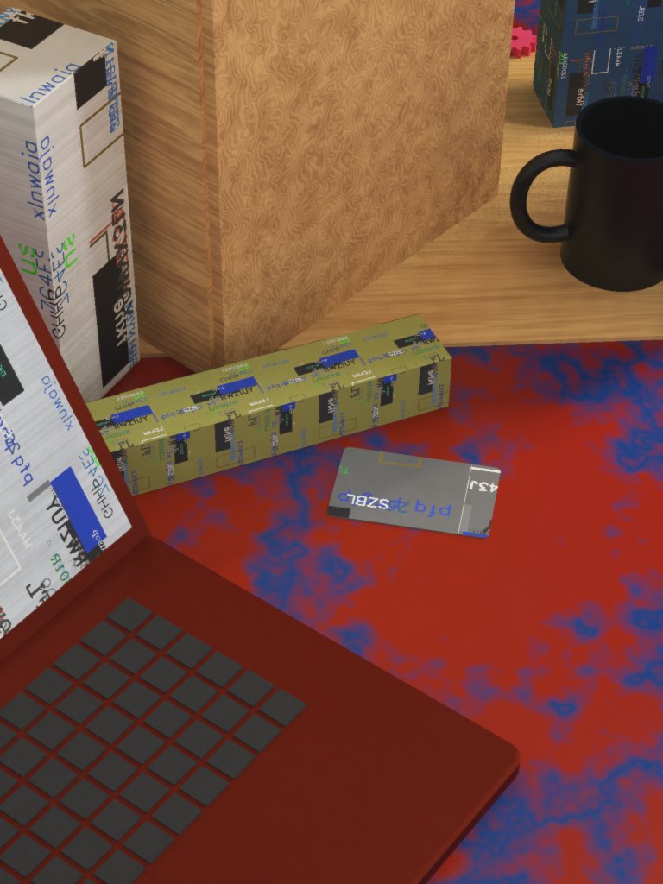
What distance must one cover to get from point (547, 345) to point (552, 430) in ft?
0.240

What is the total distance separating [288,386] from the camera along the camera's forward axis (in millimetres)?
1011

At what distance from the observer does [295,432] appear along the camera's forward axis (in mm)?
1019

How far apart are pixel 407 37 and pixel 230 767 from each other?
1.387 ft

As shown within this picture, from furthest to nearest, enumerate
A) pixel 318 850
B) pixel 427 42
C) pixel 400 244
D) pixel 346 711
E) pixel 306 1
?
pixel 400 244
pixel 427 42
pixel 306 1
pixel 346 711
pixel 318 850

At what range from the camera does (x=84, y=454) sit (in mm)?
934

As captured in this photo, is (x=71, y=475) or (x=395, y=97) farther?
(x=395, y=97)

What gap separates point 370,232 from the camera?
3.627ft

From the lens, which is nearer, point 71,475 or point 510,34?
point 71,475

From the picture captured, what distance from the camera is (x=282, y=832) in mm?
830

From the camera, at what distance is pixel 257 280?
3.406 feet

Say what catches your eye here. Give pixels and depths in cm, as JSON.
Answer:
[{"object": "box", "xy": [274, 403], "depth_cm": 100.1}, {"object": "mug", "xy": [606, 195], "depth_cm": 108.8}]

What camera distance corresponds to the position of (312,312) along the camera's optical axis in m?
1.098

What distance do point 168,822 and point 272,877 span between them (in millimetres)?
54

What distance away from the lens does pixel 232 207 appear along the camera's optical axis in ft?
3.244

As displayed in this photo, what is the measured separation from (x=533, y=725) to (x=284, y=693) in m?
0.119

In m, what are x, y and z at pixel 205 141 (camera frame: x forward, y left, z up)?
(0.958, 0.064, 0.153)

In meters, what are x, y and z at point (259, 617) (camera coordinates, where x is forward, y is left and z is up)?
(0.923, 0.035, -0.086)
